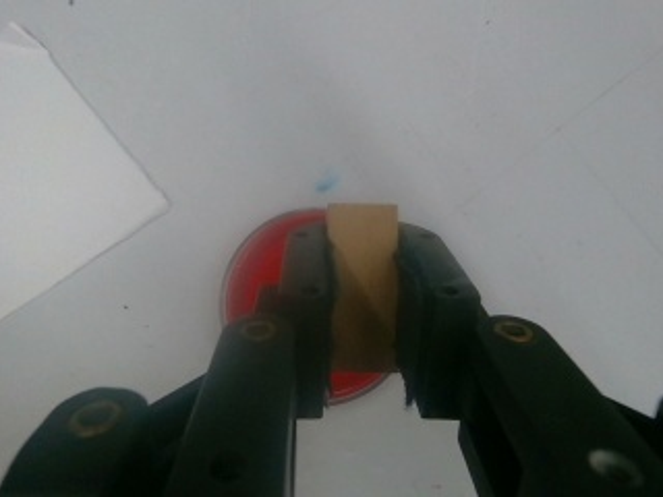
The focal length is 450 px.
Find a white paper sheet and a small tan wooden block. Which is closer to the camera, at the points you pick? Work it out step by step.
White paper sheet: at (19, 191), depth ≈ 18.8 cm
Small tan wooden block: at (361, 224), depth ≈ 9.5 cm
Comparison: 9.5 < 18.8
Closer: small tan wooden block
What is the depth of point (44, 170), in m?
0.191
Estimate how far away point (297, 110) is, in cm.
21.3
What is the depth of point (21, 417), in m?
0.171
